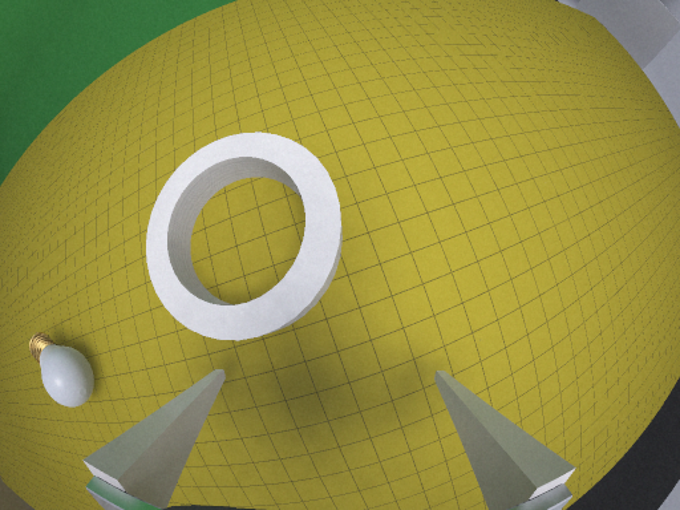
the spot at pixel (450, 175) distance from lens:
147 millimeters
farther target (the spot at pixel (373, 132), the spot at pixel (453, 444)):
The spot at pixel (373, 132)
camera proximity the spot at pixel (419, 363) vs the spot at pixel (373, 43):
The spot at pixel (419, 363)
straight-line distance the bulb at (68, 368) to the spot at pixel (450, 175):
281 millimeters
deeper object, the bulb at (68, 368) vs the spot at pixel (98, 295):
The spot at pixel (98, 295)
